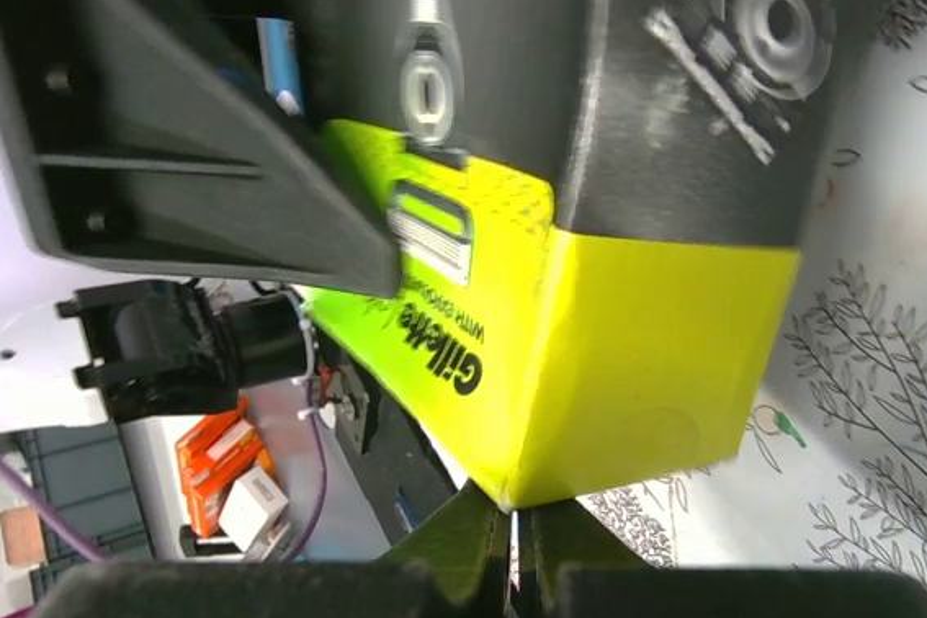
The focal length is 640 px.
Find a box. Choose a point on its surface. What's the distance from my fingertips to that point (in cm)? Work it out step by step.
Where the fingertips would meet: pixel (517, 452), depth ≈ 14.9 cm
Box: pixel (255, 502), depth ≈ 75.7 cm
Ahead = object depth − fingertip depth = 75.7 − 14.9 = 60.8 cm
Right of the fingertips ≈ -31.6 cm
Down from the fingertips ≈ 13.8 cm
Straight-line distance = √(ahead² + right² + down²) = √(60.8² + (-31.6)² + 13.8²) = 69.9 cm
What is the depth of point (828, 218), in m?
0.14
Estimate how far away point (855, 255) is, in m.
0.14
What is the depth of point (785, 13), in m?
0.08
